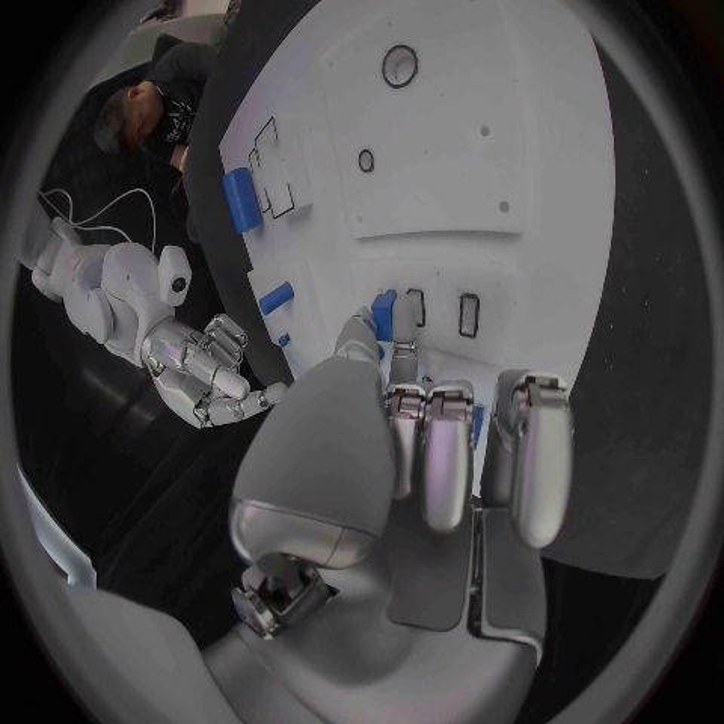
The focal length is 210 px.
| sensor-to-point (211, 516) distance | 25.4 inches. |
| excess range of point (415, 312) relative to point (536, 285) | 2.0 inches. |
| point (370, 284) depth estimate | 6.1 inches. |
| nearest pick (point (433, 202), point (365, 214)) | Point (433, 202). |
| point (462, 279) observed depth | 4.3 inches. |
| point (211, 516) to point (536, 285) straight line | 43.1 inches. |
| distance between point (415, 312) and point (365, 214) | 2.5 inches. |
